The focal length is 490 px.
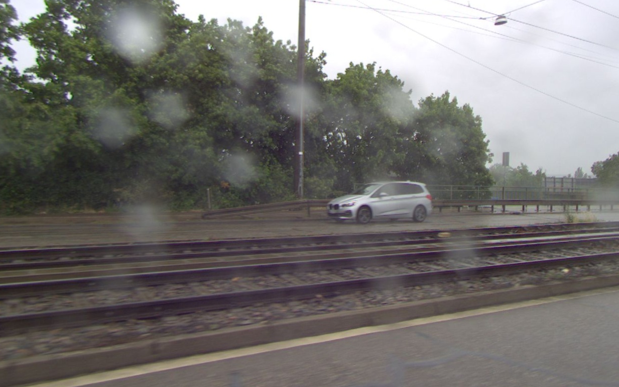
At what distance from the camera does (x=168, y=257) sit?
9403 mm

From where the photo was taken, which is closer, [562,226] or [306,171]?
[562,226]

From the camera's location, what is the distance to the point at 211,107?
2379cm

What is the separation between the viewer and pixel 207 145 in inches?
931

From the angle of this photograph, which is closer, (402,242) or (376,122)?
(402,242)

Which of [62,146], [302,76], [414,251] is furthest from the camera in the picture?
[302,76]

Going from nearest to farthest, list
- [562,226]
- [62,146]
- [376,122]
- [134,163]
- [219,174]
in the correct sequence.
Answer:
[562,226] < [62,146] < [134,163] < [219,174] < [376,122]

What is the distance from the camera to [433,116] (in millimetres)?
31705

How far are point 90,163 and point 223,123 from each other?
6.24 meters

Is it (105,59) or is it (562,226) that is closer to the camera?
(562,226)

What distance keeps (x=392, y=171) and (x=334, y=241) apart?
27.2m

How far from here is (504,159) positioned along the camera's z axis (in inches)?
1279

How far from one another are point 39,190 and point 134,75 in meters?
6.31

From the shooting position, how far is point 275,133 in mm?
26166

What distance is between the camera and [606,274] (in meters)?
7.34

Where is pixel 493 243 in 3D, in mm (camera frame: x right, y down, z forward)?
(3979, 1035, 10565)

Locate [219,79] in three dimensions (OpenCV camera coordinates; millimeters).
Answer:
(-4412, -5379, 23922)

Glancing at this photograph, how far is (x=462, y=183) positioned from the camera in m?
33.4

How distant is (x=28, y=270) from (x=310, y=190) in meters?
19.2

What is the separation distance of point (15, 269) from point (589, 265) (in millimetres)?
9647

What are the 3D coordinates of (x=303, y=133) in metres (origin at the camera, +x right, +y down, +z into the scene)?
(-0.31, -3.21, 26.95)

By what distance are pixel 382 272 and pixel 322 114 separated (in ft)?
69.8

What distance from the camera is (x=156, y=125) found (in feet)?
68.9
